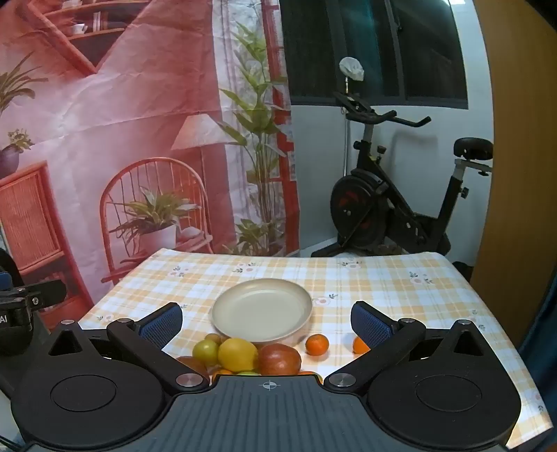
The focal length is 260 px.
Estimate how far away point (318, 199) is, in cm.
177.6
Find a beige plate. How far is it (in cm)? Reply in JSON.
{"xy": [267, 309], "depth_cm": 51.4}
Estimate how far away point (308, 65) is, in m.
1.585
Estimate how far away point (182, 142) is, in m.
0.834
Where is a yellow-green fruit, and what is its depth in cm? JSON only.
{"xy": [205, 350], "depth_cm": 37.5}
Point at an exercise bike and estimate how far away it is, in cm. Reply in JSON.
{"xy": [370, 212], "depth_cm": 143.7}
